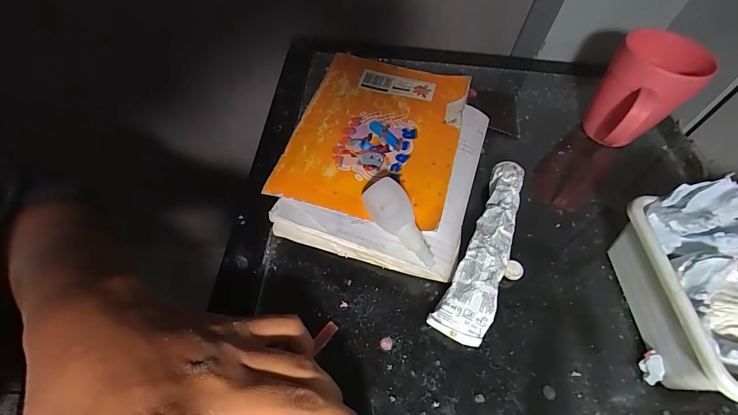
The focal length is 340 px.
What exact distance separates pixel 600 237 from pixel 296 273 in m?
0.277

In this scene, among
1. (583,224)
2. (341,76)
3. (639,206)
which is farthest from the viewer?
(341,76)

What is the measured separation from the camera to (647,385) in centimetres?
24.7

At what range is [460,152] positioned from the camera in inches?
13.41

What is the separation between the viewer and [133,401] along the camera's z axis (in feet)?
0.494

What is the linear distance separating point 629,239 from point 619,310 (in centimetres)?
5.9

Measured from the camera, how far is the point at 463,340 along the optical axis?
0.250 meters

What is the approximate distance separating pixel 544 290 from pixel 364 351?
158 millimetres

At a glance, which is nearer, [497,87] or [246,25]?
[497,87]

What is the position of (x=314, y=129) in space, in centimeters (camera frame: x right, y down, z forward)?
(-5.6, -7.9, 34.9)

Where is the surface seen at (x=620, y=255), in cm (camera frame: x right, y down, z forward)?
(21.0, 4.0, 28.7)

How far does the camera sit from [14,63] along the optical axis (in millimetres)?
532

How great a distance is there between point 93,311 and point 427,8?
548 mm

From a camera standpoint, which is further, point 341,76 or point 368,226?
point 341,76

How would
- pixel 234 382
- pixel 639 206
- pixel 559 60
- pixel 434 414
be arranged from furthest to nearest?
pixel 559 60, pixel 639 206, pixel 434 414, pixel 234 382

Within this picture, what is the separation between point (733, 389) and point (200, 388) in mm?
286

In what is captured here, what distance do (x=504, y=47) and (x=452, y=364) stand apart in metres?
0.558

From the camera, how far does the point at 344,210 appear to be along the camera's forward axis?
0.301m

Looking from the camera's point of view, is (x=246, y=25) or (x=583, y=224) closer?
(x=583, y=224)

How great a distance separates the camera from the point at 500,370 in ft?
0.811

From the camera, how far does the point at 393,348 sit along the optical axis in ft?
0.821

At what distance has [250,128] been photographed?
0.684 meters

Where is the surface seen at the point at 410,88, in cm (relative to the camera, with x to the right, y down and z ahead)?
(4.6, -13.3, 38.4)
